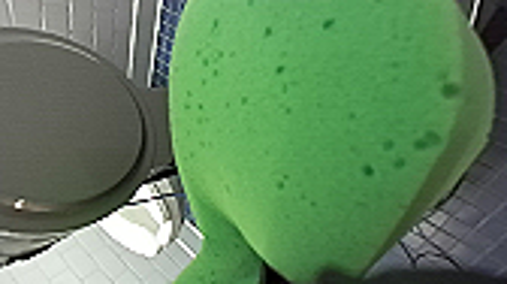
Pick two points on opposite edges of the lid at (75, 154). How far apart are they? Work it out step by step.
Real span: about 12.0 cm
Endpoints: (75, 43), (75, 225)
Span in the image = 225 - 43 = 182 px
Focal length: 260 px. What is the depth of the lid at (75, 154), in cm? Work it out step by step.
Distance = focal length * real span / span in the image = 260 * 12.0 / 182 = 17.1 cm
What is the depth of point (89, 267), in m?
1.242
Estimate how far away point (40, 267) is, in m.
1.202
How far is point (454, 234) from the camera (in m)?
0.602
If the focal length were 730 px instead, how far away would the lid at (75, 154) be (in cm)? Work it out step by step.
Distance = focal length * real span / span in the image = 730 * 12.0 / 182 = 48.1 cm
